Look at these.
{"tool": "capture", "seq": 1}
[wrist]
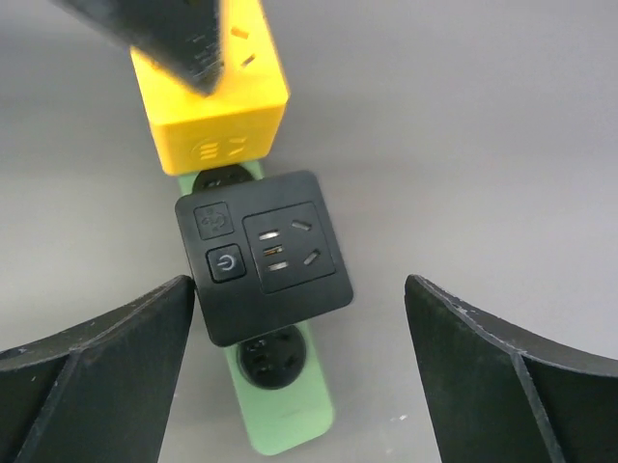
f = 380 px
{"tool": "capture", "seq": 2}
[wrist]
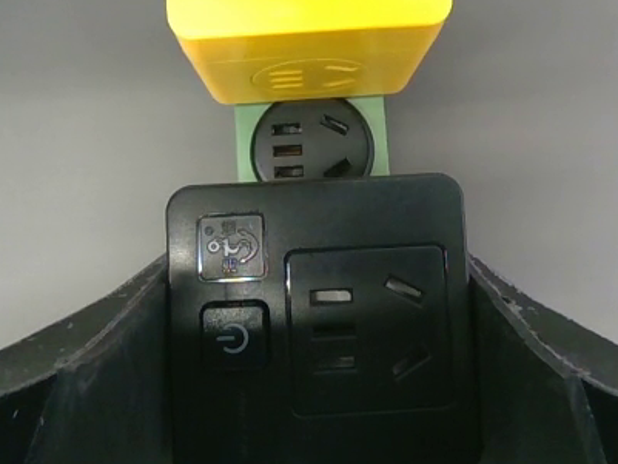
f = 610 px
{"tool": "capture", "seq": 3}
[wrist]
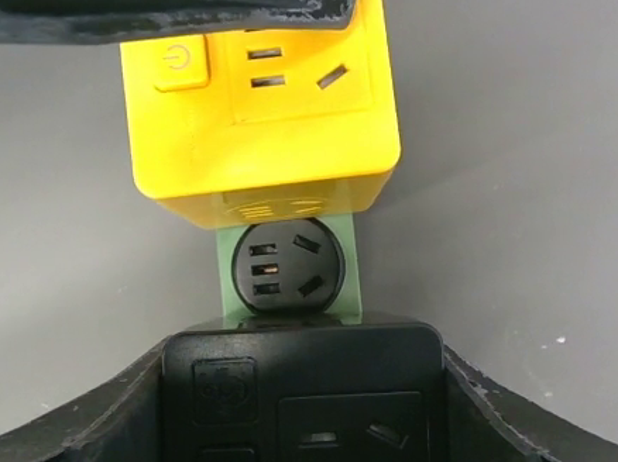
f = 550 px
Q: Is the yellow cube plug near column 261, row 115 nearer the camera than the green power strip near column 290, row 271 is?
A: yes
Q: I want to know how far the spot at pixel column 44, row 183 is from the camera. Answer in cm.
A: Around 21.7 cm.
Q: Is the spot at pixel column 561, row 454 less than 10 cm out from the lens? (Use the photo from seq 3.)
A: yes
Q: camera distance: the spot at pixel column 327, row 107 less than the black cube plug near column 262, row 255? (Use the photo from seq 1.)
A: no
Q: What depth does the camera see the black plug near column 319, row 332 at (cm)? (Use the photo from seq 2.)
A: I'd estimate 11.5 cm.
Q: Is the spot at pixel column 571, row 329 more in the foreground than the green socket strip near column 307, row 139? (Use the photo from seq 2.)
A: yes
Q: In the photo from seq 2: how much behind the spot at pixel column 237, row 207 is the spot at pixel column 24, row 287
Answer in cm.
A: 8.8 cm.
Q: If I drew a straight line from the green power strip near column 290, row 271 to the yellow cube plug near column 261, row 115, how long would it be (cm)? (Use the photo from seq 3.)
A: Looks like 5.7 cm.
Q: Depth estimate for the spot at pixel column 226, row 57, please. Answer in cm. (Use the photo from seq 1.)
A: I'd say 15.9 cm.
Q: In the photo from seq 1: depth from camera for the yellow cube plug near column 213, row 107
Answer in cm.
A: Close to 15.3 cm.
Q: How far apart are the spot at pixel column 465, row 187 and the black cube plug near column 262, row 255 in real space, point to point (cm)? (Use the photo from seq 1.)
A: 20.0 cm
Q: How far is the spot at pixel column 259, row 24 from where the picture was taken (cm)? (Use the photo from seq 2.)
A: Looks like 12.1 cm.
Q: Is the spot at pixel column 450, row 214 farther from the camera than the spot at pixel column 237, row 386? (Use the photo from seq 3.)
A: yes
